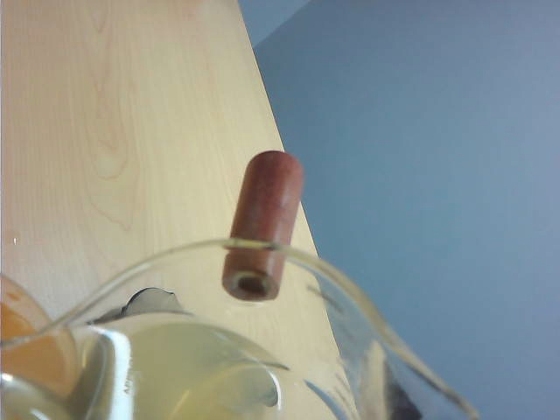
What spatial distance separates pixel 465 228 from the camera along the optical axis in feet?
4.837

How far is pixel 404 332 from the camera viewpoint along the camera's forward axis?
5.090 ft

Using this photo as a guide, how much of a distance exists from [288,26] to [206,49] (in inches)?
71.21

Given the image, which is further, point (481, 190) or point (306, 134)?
point (306, 134)

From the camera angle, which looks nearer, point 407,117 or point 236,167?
point 236,167

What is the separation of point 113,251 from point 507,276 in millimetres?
1372

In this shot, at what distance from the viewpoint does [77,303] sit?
318 mm

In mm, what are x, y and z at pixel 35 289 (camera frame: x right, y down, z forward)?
(-185, 60, 297)

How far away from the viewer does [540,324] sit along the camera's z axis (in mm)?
1297

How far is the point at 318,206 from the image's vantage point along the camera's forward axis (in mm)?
1901

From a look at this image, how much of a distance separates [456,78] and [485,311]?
898 millimetres

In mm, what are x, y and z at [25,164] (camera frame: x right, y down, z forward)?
(-217, -37, 335)

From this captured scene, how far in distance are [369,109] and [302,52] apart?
0.632 meters

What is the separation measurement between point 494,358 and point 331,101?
1.317 meters

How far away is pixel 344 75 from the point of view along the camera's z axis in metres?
1.975

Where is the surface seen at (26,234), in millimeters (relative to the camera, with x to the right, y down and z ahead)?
(-200, 20, 310)

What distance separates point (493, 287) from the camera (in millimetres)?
1388

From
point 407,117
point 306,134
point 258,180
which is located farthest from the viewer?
point 306,134

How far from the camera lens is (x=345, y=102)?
6.360ft

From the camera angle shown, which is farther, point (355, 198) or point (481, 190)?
point (355, 198)

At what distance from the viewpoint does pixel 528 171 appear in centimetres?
137.5

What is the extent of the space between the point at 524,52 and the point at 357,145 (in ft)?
2.353

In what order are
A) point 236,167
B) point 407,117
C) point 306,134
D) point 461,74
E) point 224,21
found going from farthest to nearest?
point 306,134
point 407,117
point 461,74
point 224,21
point 236,167
